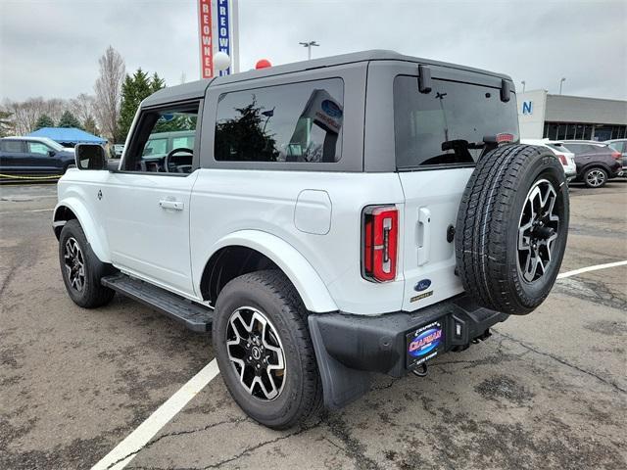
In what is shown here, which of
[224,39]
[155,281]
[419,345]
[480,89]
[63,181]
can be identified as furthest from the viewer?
[224,39]

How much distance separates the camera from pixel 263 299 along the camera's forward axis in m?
2.46

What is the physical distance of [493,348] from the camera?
3682 mm

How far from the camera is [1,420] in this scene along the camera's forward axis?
8.90 feet

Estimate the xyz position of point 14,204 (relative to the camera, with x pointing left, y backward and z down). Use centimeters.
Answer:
(813, -1259, -84)

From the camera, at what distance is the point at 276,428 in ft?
8.43

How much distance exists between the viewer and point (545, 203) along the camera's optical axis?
8.45 feet

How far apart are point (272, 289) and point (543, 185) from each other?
1.57 meters

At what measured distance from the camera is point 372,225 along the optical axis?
6.88ft

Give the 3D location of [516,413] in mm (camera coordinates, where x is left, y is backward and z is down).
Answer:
(-1221, -2783, 1074)

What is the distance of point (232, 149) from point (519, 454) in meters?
2.33

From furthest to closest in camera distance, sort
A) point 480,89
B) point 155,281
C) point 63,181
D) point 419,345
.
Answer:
point 63,181 > point 155,281 > point 480,89 > point 419,345

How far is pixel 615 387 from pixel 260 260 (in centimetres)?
251

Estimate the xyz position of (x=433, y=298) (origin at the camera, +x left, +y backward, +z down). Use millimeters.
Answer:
(-628, -2426, 331)

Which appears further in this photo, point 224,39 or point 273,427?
point 224,39

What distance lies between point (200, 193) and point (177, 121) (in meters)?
1.06

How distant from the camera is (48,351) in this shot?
3.64 m

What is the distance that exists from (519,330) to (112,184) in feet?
12.0

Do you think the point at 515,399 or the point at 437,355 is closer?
the point at 437,355

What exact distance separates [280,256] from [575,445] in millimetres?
1879

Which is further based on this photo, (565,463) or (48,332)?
(48,332)

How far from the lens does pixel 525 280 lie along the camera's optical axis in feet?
8.16

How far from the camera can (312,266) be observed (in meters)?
2.32
